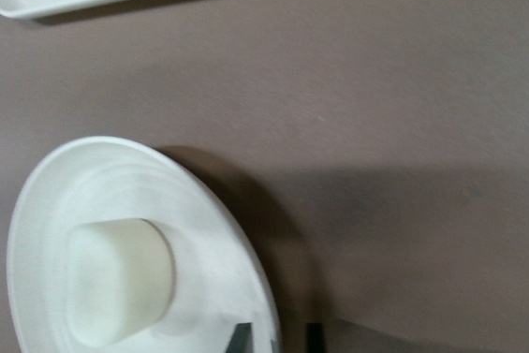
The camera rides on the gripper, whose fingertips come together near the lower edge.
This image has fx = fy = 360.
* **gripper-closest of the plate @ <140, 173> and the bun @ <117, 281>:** The bun
